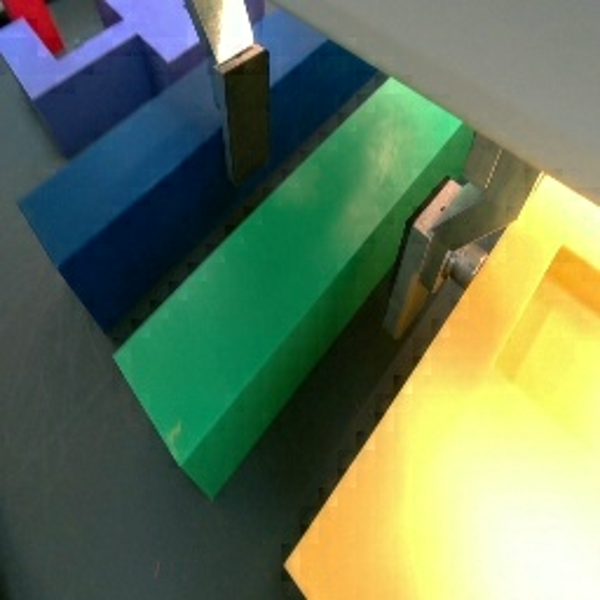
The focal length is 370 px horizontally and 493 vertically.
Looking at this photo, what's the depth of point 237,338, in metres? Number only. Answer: 0.116
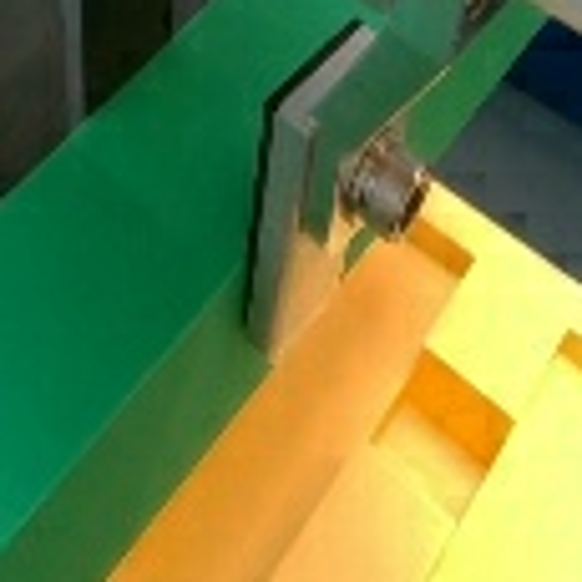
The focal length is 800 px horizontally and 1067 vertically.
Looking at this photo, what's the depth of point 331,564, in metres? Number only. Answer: 0.226
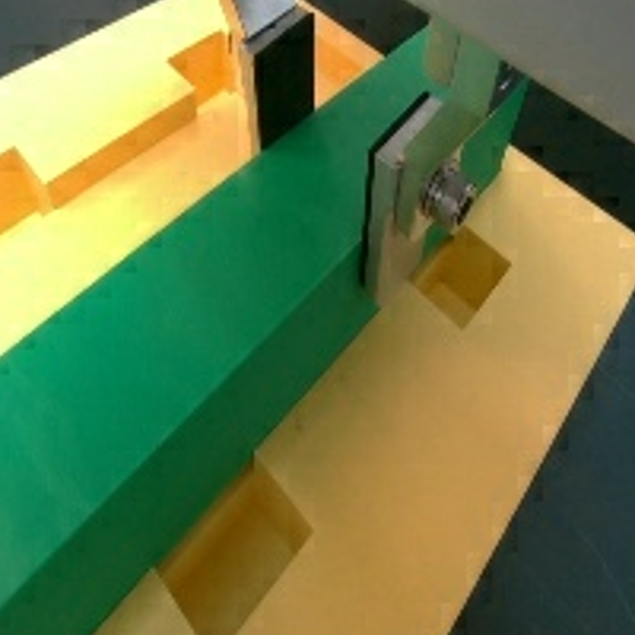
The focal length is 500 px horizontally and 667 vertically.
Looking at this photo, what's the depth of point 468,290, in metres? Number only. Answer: 0.195
